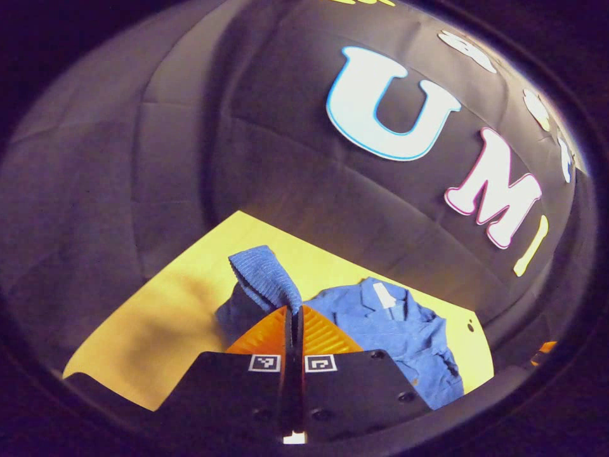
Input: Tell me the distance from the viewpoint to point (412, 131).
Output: 0.378 m from the camera.
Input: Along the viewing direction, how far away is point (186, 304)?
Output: Roughly 0.254 m from the viewpoint.
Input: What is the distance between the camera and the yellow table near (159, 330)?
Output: Roughly 0.195 m from the viewpoint.
